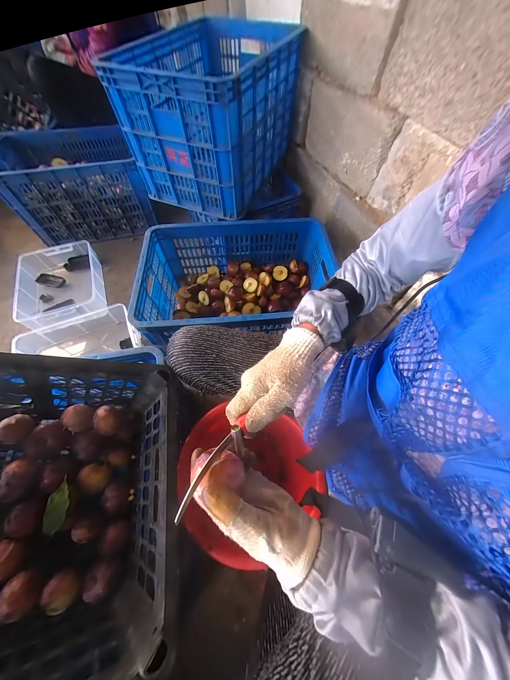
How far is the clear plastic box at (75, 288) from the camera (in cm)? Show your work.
Edge pixels: (12, 304), (104, 283)
Physical size ≈ 37.1 cm
Size in the image = √((104 − 12)² + (304 − 283)²) = 94 px
Focal length ≈ 220 px
Depth = focal length × physical size / size in the image = 220 × 37.1 / 94 = 86.8 cm
